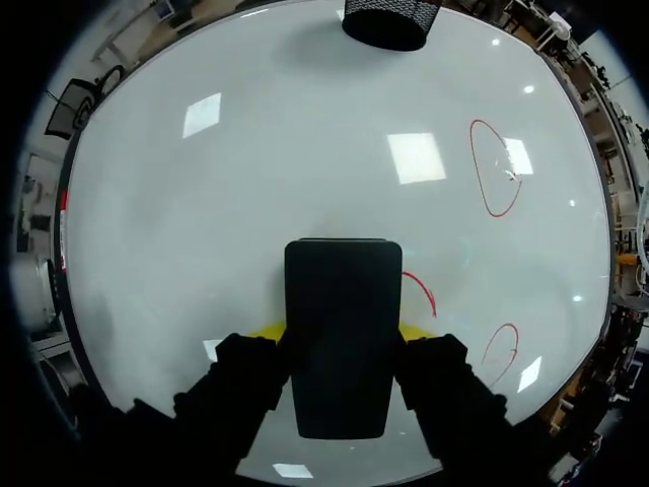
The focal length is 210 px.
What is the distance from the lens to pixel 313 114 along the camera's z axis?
4.63 inches

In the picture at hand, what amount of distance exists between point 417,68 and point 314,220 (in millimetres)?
152

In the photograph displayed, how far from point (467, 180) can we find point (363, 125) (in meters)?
0.078

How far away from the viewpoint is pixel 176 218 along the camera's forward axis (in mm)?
114

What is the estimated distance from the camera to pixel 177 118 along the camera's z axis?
0.378ft

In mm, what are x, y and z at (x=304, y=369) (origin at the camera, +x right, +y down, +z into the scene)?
(-15, 57, 83)

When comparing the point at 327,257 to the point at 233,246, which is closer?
the point at 327,257

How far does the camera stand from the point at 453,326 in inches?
4.58

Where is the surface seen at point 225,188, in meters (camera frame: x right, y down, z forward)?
(-0.068, -0.034, 0.115)

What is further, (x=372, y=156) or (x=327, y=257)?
(x=372, y=156)

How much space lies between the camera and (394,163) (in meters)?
0.118

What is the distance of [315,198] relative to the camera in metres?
0.116

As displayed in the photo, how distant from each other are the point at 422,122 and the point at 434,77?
0.189 feet

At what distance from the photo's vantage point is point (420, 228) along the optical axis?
4.62 inches

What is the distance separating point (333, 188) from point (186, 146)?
4.53 inches

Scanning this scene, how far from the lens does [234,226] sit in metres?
0.115

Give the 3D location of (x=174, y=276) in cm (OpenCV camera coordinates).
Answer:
(-11.0, 2.2, 11.3)

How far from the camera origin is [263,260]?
11.5 centimetres

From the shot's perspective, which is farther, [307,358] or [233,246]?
[233,246]

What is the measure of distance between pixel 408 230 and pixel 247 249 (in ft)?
0.301
